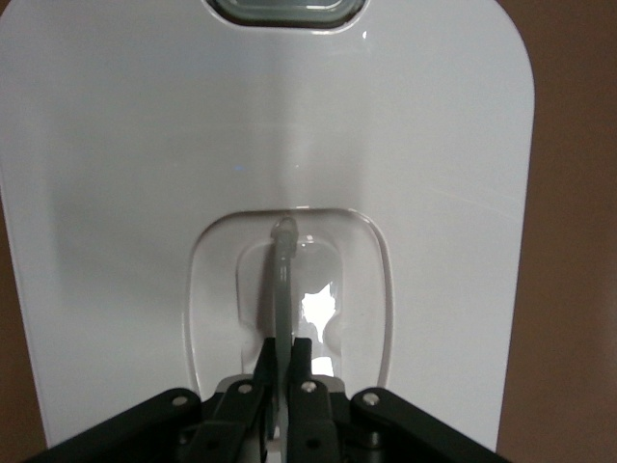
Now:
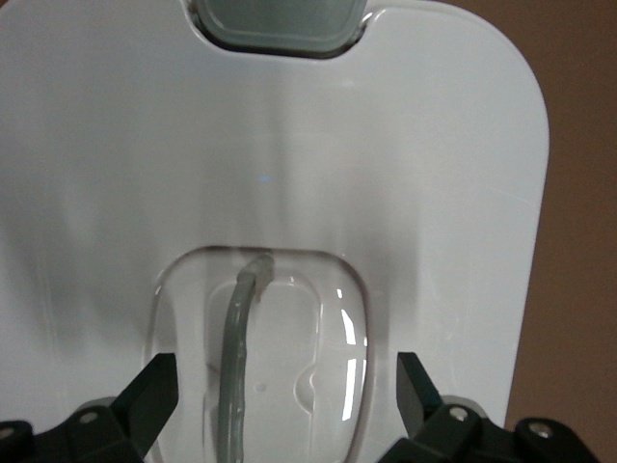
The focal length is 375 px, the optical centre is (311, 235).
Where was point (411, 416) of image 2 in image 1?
on the gripper
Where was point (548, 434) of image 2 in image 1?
on the gripper
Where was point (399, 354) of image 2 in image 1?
on the gripper
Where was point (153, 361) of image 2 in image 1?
on the gripper
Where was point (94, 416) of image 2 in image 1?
on the gripper
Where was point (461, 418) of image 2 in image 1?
on the gripper
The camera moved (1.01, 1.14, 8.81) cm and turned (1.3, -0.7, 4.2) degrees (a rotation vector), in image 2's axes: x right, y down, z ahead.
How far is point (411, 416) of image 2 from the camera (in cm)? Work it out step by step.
Match in image 1: it moves with the camera, so can't triangulate
Depth ≈ 12.7 cm
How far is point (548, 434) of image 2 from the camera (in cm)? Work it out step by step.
Match in image 1: it moves with the camera, so can't triangulate
Depth ≈ 9.3 cm
